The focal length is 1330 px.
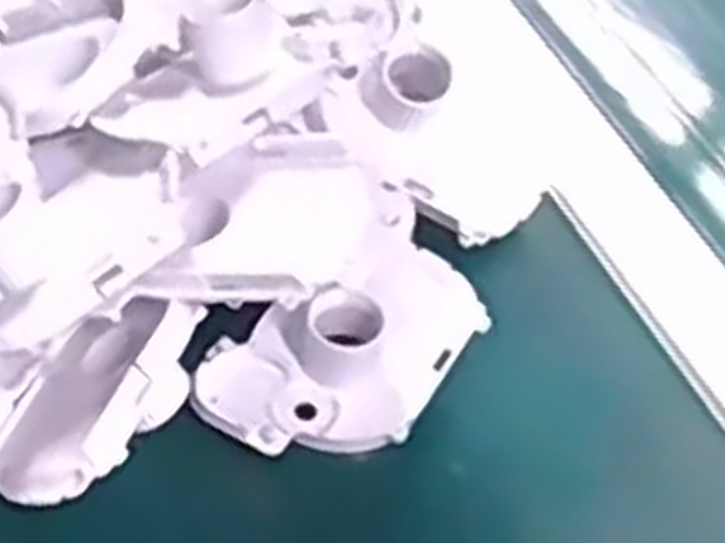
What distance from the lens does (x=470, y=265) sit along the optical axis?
48.7cm

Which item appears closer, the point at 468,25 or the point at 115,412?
the point at 115,412

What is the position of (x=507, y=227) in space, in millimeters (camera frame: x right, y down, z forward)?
(53, -17, 498)

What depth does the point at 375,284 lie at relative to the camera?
463 millimetres

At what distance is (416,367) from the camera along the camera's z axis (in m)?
0.455

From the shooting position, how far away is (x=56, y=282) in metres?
0.412

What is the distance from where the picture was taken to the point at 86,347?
1.431 ft

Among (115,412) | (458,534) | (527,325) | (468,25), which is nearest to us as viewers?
(115,412)

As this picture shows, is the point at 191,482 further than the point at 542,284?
No

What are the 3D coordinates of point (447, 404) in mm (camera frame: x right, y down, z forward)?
(29, 46, 461)

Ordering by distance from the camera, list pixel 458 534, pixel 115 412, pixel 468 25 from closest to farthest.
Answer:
pixel 115 412
pixel 458 534
pixel 468 25

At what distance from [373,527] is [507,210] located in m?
0.138

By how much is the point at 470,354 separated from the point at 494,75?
0.423ft

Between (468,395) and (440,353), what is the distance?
1.8 centimetres

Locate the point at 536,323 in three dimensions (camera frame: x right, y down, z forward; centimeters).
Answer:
(6.3, 1.9, 48.6)

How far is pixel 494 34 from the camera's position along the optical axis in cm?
56.4

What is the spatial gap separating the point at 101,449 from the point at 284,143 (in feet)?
0.396

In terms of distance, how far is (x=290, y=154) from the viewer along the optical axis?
0.441 metres

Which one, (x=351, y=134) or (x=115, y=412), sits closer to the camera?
(x=115, y=412)

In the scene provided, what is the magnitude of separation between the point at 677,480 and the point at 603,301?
0.071m

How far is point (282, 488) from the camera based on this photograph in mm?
427

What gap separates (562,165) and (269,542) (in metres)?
0.198

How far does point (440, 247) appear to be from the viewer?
487 millimetres
